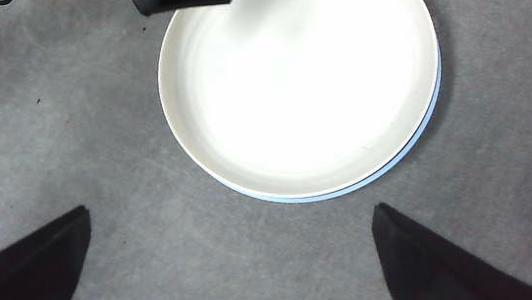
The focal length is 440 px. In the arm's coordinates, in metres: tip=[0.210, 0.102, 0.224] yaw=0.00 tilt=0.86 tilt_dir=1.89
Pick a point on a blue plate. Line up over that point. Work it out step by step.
Blue plate: pixel (420, 127)
Where the gripper would land: (332, 277)
Gap right in the image ≈ 0.068 m
Gap up in the image ≈ 0.091 m
Image right, in the arm's axes = (cos(yaw), sin(yaw)) = (cos(0.00), sin(0.00)) = (1.000, 0.000)
Image up, in the arm's axes = (-sin(yaw), cos(yaw)) = (0.000, 1.000)
Move = gap right × image right + gap up × image up = 0.068 × (1.000, 0.000) + 0.091 × (0.000, 1.000) = (0.068, 0.091) m
Goal = tip + move = (0.210, 0.102) + (0.068, 0.091) = (0.278, 0.193) m
Length of the move = √(0.068² + 0.091²) = 0.114 m
Lined up before the move (within 0.02 m)? 0.114 ≥ 0.02, so no
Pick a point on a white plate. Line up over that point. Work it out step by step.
White plate: pixel (297, 65)
Where the gripper would land: (332, 277)
Gap right in the image ≈ -0.012 m
Gap up in the image ≈ 0.159 m
Image right, in the arm's axes = (cos(yaw), sin(yaw)) = (cos(0.00), sin(0.00)) = (1.000, 0.000)
Image up, in the arm's axes = (-sin(yaw), cos(yaw)) = (0.000, 1.000)
Move = gap right × image right + gap up × image up = -0.012 × (1.000, 0.000) + 0.159 × (0.000, 1.000) = (-0.012, 0.159) m
Goal = tip + move = (0.210, 0.102) + (-0.012, 0.159) = (0.198, 0.261) m
Length of the move = √((-0.012)² + 0.159²) = 0.159 m
Lined up before the move (within 0.02 m)? 0.159 ≥ 0.02, so no
